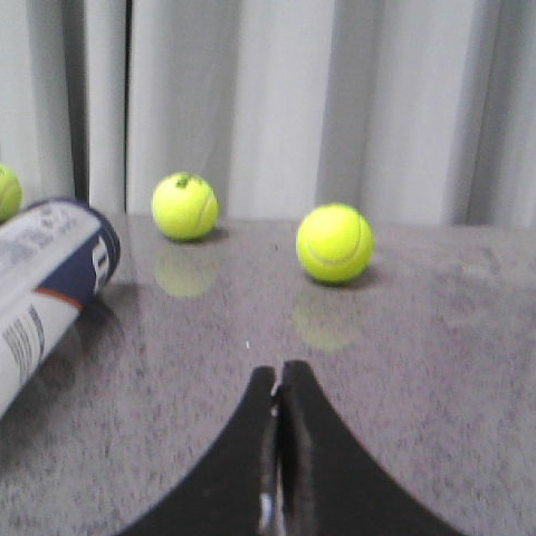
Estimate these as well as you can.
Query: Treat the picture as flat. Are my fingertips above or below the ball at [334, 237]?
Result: below
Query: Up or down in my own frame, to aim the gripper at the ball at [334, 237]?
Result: down
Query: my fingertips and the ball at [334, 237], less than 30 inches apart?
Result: yes
